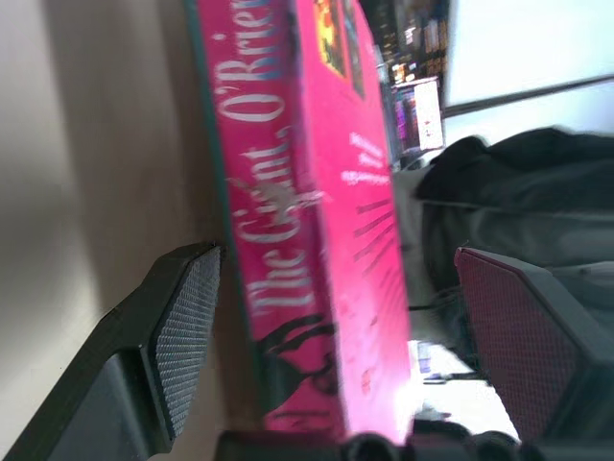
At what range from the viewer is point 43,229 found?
88 mm

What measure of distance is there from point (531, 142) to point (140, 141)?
0.92 metres

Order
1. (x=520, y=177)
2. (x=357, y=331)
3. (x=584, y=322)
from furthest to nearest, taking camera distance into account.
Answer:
(x=520, y=177) > (x=357, y=331) > (x=584, y=322)

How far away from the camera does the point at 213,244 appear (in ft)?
0.33

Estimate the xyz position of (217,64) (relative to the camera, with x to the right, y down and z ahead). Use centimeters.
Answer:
(-2.3, -4.4, 9.8)

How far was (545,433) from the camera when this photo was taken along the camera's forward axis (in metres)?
0.07

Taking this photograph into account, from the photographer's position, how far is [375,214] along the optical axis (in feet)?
0.56

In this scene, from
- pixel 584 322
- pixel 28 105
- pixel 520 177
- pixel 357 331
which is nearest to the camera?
pixel 584 322

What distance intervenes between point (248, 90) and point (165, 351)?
0.216ft

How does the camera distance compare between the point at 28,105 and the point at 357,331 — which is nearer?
the point at 28,105

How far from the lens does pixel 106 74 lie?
0.11 meters

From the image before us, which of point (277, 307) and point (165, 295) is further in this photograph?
point (277, 307)

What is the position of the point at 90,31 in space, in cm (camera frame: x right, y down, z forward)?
(-6.0, -5.7, 10.5)

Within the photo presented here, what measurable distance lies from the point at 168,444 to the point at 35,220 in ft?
0.19

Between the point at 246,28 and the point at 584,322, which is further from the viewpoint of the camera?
the point at 246,28

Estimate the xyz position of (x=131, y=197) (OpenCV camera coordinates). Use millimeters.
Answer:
(-50, -10, 110)

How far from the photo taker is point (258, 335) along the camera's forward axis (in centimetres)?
10.3

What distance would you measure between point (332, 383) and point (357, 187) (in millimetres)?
72

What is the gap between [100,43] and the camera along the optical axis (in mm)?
107

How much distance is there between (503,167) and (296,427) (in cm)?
88.5

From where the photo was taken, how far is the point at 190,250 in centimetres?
9.0

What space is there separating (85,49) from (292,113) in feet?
0.20

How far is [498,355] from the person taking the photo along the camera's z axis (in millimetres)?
85
